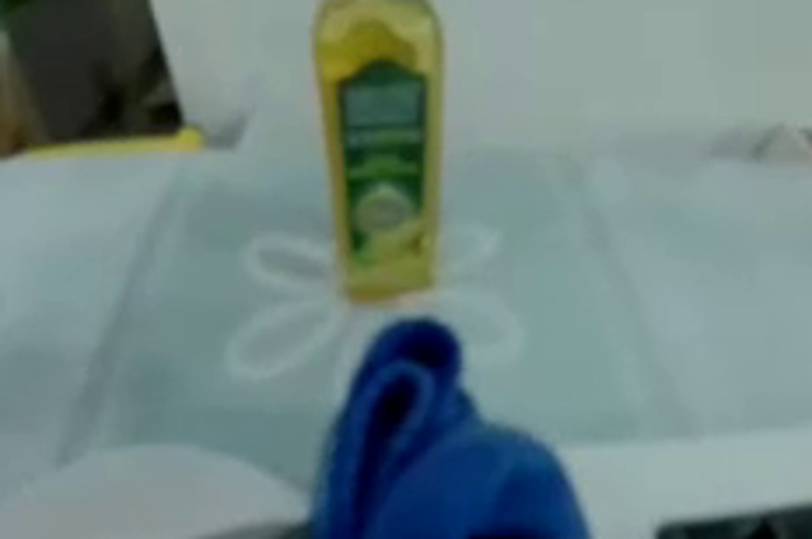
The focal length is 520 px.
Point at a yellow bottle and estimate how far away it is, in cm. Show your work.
Location: (376, 36)
Edge pixels: (316, 57), (439, 57)
Span in the image = 439 − 316 = 123 px
True span ≈ 4.5 cm
Distance = focal length × true span ÷ span in the image = 520 × 4.5 ÷ 123 = 19.0 cm
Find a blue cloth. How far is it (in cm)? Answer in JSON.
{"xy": [421, 481], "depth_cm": 9.4}
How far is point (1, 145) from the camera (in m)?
0.942
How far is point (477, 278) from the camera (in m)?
0.276
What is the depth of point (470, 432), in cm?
10.1
